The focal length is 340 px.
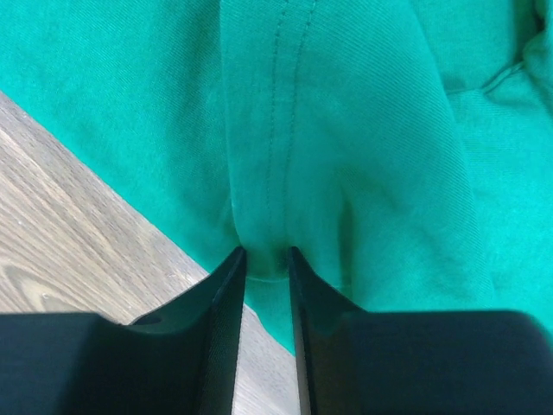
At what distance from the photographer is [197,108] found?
118mm

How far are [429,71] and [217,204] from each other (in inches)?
3.40

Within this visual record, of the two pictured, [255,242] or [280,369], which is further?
[280,369]

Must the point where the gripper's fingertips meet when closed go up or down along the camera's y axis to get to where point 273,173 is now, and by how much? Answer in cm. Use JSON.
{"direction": "up", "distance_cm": 3.2}

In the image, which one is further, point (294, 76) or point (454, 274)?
point (454, 274)

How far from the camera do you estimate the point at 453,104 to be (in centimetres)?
11.9

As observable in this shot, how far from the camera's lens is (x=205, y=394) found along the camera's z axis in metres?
0.075

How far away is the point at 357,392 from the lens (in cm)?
3.5

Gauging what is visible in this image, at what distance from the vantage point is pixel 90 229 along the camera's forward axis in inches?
5.68

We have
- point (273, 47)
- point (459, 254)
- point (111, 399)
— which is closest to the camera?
point (111, 399)

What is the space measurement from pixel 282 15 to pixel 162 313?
0.083 meters

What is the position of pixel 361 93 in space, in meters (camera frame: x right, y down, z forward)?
(0.025, -0.034, 0.101)

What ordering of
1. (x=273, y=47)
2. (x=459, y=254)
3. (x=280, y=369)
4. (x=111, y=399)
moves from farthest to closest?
(x=280, y=369)
(x=459, y=254)
(x=273, y=47)
(x=111, y=399)

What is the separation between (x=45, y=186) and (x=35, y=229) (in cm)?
2.2

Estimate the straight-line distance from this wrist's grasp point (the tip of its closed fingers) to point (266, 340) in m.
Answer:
0.057

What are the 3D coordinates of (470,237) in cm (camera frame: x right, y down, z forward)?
(6.7, 1.0, 11.9)

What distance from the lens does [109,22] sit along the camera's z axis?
0.105 meters

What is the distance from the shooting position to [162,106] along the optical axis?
0.117 m

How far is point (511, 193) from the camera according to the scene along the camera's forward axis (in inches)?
5.29

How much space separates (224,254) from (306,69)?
0.268ft

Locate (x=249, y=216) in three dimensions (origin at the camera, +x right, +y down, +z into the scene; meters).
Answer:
(-0.011, 0.002, 0.131)

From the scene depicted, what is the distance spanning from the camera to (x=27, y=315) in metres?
0.035

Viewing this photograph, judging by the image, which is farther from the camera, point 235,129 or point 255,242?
point 255,242

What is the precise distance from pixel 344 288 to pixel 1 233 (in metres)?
0.149

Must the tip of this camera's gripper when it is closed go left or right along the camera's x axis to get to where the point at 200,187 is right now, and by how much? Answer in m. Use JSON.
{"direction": "left", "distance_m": 0.025}

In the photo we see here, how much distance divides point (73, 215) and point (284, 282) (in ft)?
0.307

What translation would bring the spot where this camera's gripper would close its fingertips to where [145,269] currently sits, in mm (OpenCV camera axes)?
(-55, 8, 6)
